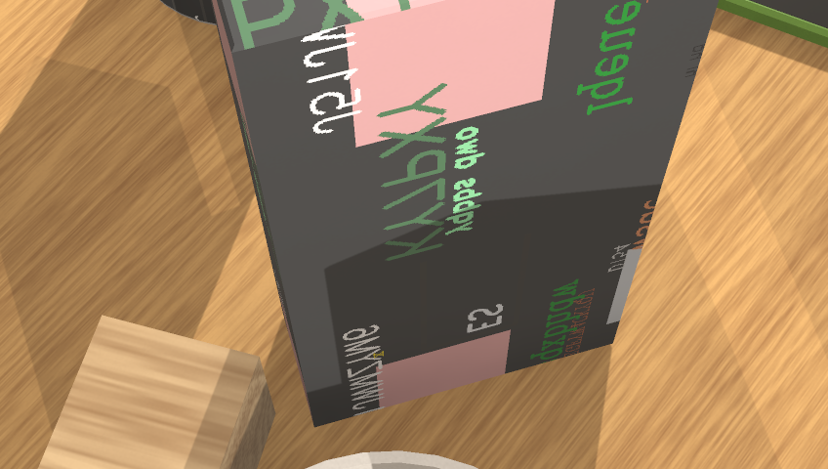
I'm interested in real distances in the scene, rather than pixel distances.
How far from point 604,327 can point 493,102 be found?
13.7 centimetres

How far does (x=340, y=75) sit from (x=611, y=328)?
16.9 cm

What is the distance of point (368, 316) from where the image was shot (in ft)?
1.072

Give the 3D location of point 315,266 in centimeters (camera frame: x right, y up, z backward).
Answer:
(-2.1, -0.7, -29.6)

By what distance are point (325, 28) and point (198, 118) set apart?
0.697 ft

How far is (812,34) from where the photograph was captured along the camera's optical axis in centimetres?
43.5

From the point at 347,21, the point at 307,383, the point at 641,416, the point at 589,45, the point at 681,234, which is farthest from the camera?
the point at 681,234

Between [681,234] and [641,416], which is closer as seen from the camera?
[641,416]

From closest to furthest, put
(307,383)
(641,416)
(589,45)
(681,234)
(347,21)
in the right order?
(347,21)
(589,45)
(307,383)
(641,416)
(681,234)

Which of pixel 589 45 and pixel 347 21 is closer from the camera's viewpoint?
pixel 347 21

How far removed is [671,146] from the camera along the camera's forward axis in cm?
29.5

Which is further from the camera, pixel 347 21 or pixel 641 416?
pixel 641 416

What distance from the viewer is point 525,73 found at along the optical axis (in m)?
0.252

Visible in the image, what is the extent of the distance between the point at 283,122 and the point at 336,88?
12mm

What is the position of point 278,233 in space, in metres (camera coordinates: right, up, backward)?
(-0.027, 0.000, -0.278)

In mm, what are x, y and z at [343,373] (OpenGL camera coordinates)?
(-18, -36, -354)

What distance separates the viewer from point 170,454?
1.101 feet

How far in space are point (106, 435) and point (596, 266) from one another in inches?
4.98

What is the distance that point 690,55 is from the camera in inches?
10.39

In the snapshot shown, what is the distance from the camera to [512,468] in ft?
1.237

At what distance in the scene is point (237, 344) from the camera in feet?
1.294

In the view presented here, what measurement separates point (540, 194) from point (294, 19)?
0.300ft

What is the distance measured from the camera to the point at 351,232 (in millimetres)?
287
